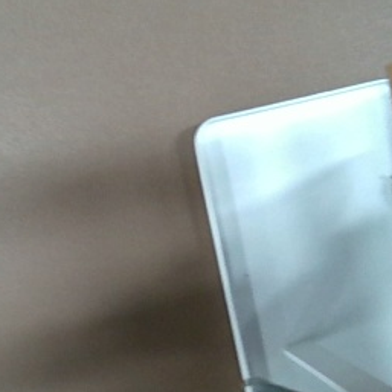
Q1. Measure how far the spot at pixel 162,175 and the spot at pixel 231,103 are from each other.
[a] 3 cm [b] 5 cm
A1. [b]

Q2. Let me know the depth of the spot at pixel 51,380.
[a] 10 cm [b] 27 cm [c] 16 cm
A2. [b]

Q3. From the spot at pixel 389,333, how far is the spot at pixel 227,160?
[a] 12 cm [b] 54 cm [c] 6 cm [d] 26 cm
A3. [a]

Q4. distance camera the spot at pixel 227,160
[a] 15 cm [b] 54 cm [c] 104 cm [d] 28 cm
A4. [d]

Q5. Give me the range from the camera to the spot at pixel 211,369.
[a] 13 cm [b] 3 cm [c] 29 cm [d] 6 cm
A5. [c]

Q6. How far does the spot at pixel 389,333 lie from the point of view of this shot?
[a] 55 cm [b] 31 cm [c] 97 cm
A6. [b]

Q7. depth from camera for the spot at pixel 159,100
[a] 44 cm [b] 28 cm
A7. [b]

